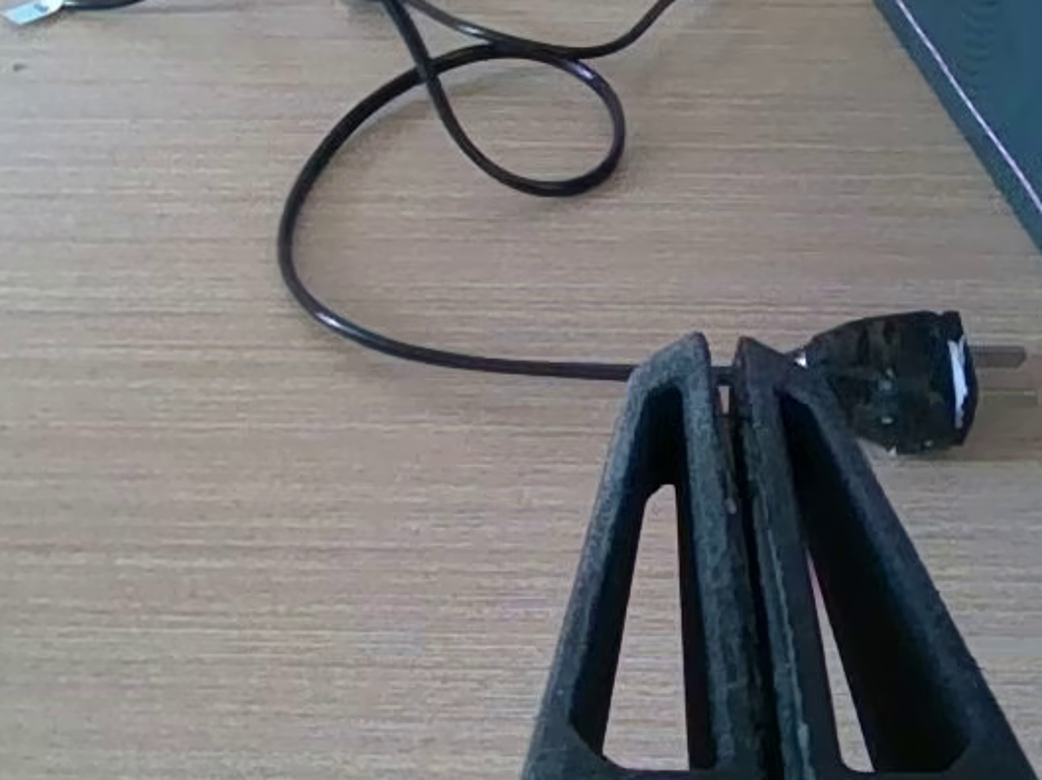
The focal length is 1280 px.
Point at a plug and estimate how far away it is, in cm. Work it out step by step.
Location: (895, 363)
Edges: (847, 323), (973, 418)
Size in pixels = √((973 - 847)² + (418 - 323)²) = 158 px
Real size ≈ 3.5 cm
Depth = focal length · real size / size in pixels = 1280 · 3.5 / 158 = 28.4 cm
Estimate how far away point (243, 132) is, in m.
0.373
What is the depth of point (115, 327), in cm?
32.1
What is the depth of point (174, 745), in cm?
24.6
